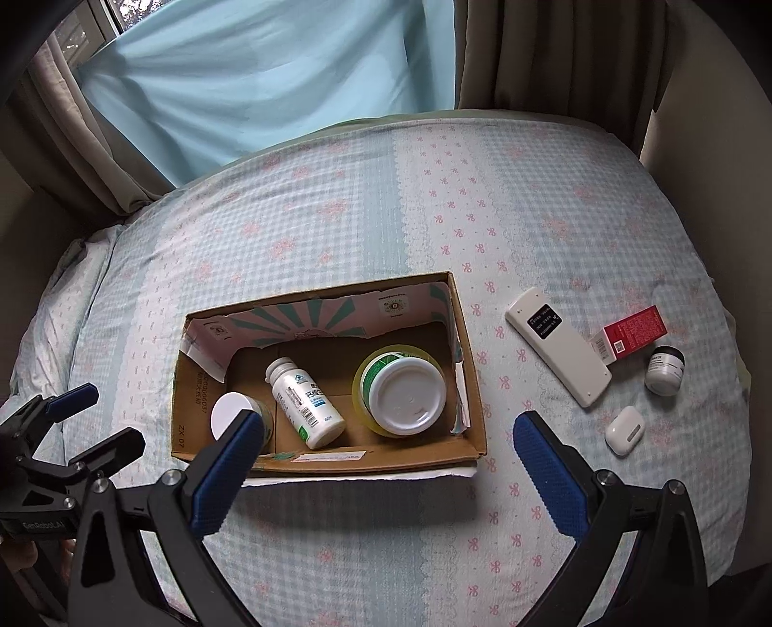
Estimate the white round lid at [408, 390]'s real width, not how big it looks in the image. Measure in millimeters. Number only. 67
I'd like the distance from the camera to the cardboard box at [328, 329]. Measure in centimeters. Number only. 33.2
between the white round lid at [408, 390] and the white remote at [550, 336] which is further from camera white remote
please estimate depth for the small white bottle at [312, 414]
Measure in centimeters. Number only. 27.8
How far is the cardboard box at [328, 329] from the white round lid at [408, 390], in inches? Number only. 5.3
